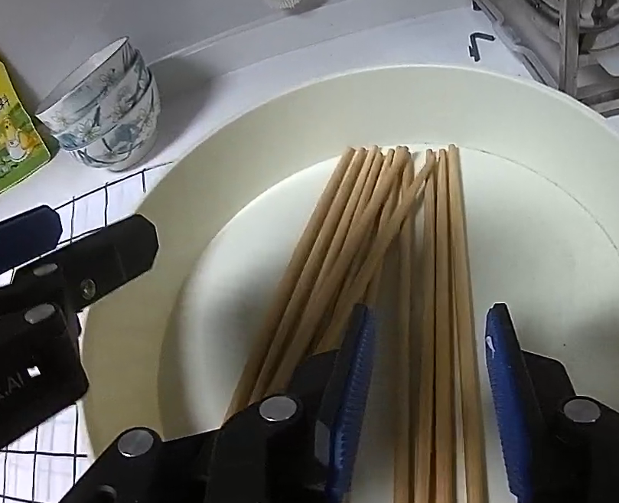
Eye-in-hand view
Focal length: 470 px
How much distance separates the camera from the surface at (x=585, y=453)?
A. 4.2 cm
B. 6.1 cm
B
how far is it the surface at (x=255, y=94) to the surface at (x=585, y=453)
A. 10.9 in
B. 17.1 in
B
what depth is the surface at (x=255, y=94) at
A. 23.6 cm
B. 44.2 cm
B
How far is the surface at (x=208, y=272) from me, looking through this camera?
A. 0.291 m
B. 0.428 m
A
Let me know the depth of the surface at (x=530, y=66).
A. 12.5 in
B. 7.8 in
A
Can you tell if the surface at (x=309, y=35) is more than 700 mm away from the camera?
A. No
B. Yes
A
